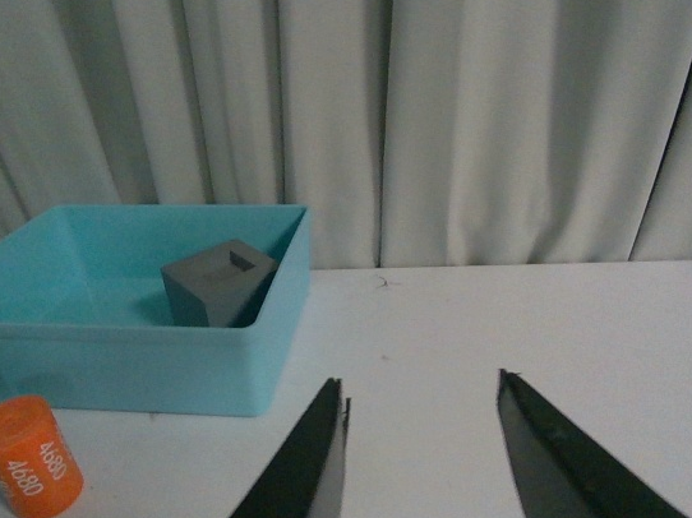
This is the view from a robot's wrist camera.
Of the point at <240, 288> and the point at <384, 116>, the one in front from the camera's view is the point at <240, 288>.
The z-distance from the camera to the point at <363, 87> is 54.5 cm.
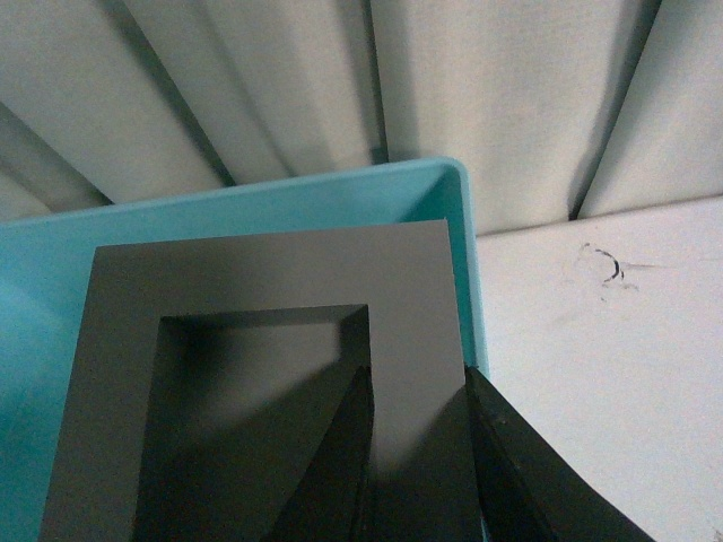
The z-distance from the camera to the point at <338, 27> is 18.0 cm.
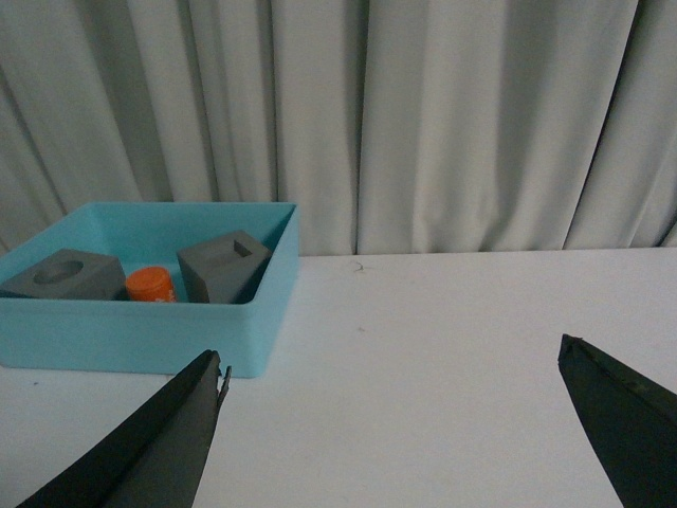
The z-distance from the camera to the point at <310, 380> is 44.4 cm.
